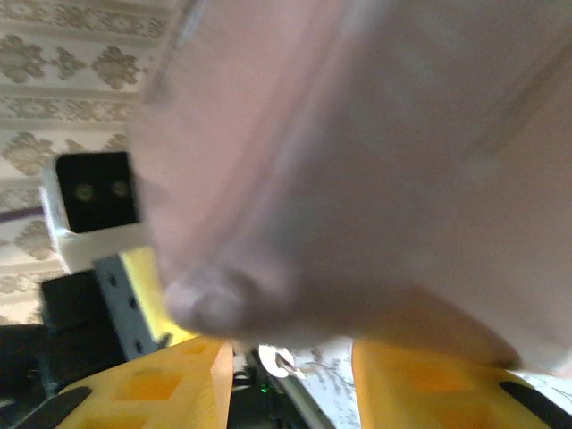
Q1. Checking: how far is pixel (x=86, y=273) from my camera right now?
A1. 6.3 inches

Q2. Pixel (x=98, y=368): less than 10 inches from camera?
A2. yep

Q3. What's the straight distance from pixel (x=121, y=358) over to pixel (x=108, y=167)?
A3. 3.8 inches

